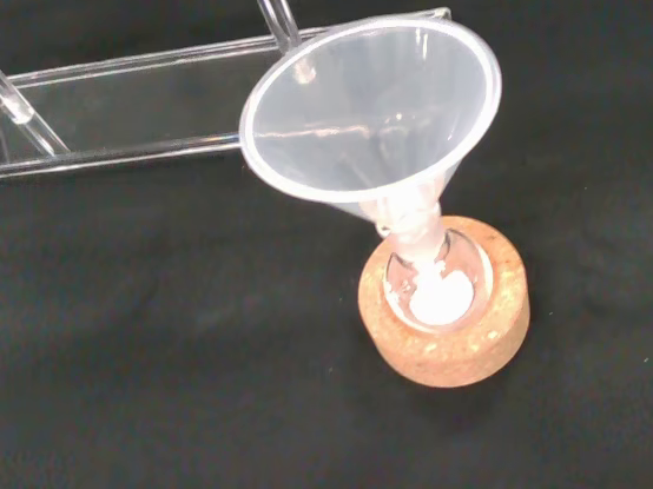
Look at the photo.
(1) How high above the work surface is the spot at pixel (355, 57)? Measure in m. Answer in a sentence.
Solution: It's 0.147 metres up.
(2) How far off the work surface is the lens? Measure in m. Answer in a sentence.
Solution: The camera is at 0.320 metres.
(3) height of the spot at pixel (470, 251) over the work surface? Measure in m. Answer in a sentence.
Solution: Its height is 0.046 metres.
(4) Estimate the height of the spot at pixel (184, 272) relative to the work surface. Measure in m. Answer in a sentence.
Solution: Its height is 0.000 metres.
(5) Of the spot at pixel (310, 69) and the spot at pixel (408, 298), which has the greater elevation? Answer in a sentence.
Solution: The spot at pixel (310, 69) is higher.
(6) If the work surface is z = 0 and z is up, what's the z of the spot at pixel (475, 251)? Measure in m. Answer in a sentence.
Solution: It's 0.044 metres up.
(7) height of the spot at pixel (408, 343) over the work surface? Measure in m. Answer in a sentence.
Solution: Its height is 0.029 metres.
